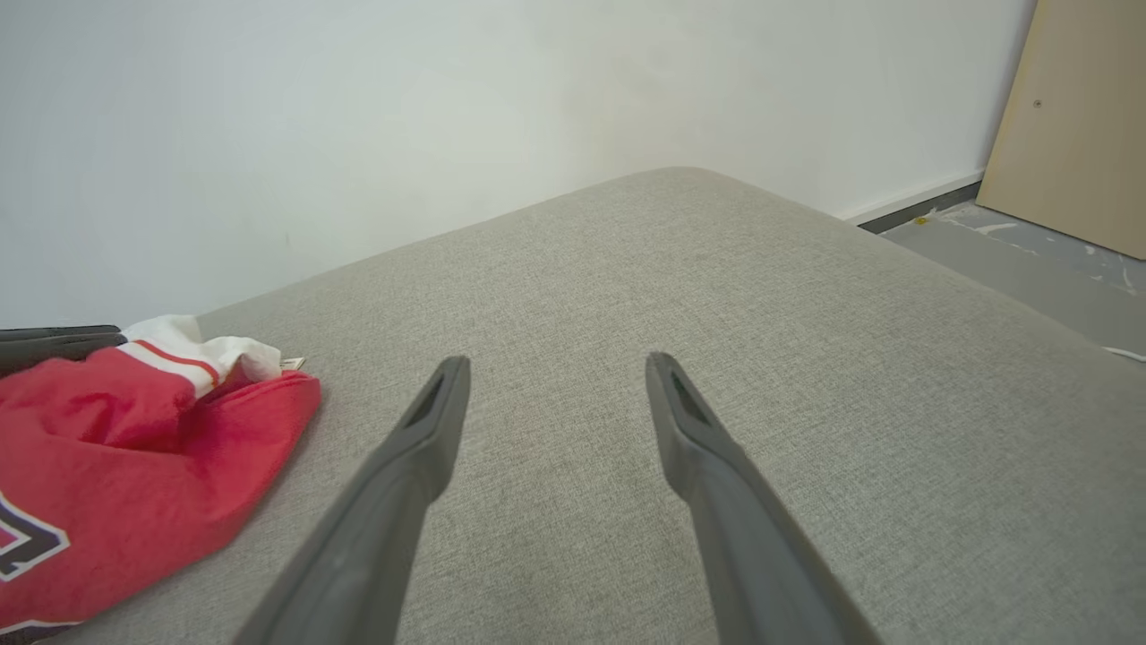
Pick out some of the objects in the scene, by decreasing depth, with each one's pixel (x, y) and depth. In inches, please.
- black plastic object: [767, 583], 2.3 in
- black plastic object: [346, 584], 2.3 in

